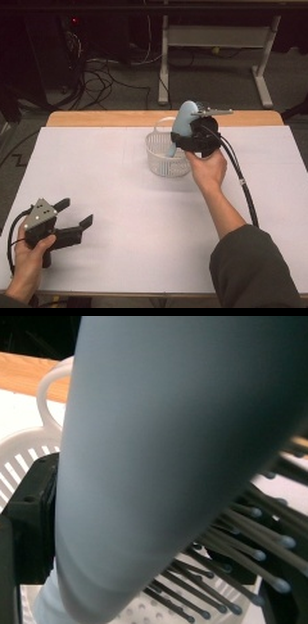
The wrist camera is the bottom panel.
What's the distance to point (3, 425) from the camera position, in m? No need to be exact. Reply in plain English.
The estimated depth of point (3, 425) from the camera is 0.30 m.

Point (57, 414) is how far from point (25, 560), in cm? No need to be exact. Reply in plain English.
Going straight from point (25, 560) to point (57, 414) covers 26 cm.

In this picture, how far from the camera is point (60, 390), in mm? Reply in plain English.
The camera sees point (60, 390) at a depth of 346 mm.

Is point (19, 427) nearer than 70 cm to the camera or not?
Yes

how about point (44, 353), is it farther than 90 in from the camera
No

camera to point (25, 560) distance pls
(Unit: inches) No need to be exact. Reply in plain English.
From the lens, point (25, 560) is about 3 in away.

